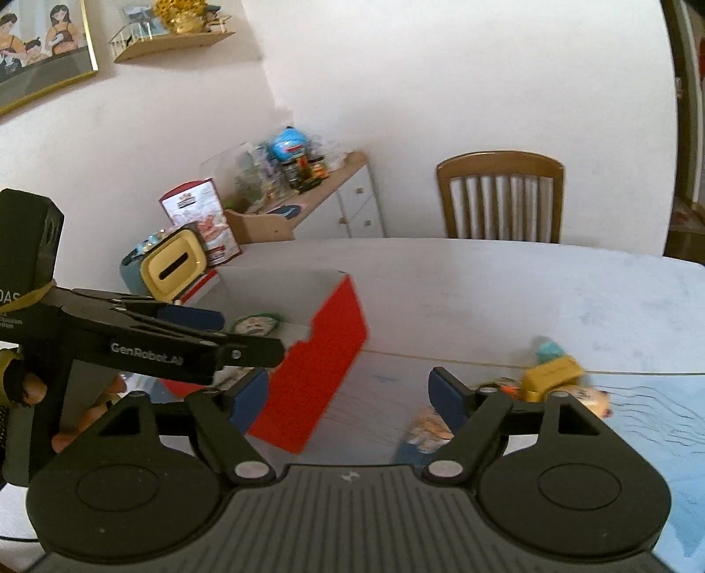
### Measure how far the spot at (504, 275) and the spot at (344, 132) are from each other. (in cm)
About 95.7 centimeters, straight-line.

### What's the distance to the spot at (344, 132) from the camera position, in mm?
That's 1186 millimeters.

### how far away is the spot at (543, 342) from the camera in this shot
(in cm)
It's about 36.8 centimeters away.

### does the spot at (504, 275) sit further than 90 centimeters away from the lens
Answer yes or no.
no

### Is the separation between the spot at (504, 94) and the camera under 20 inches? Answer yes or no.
no

